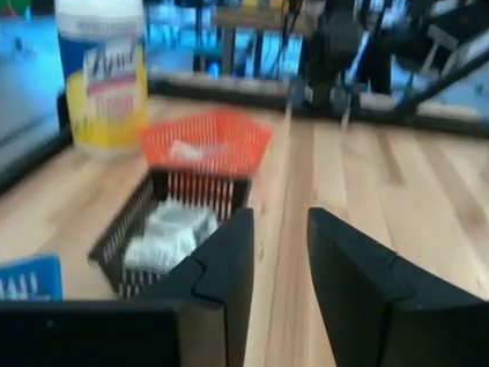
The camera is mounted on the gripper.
Current distance from fingertips to the orange basket @ (227, 154) in centimetres?
Answer:
36.9 centimetres.
How much reach is still needed along the approach axis to get level with the black basket @ (219, 192) in centimetres?
Answer:
28.8 centimetres.
Is the black basket @ (219, 192) leftward or rightward of the gripper?
Answer:
Left.
